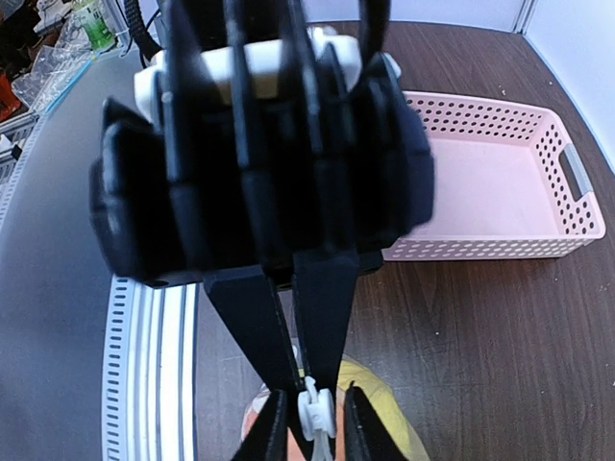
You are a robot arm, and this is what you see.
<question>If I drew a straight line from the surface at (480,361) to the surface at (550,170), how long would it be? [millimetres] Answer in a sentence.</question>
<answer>Between the surface at (480,361) and the surface at (550,170), the distance is 293 mm.</answer>
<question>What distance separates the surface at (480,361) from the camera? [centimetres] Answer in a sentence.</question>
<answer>From the lens, the surface at (480,361) is about 31.3 cm away.</answer>
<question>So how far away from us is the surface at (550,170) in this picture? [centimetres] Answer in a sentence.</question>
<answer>In this image, the depth of the surface at (550,170) is roughly 38.5 cm.</answer>
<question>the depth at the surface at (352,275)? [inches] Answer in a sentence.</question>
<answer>The depth of the surface at (352,275) is 3.8 in.</answer>
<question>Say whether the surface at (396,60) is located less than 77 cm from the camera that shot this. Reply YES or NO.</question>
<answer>YES</answer>
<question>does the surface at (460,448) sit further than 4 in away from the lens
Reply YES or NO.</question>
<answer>YES</answer>
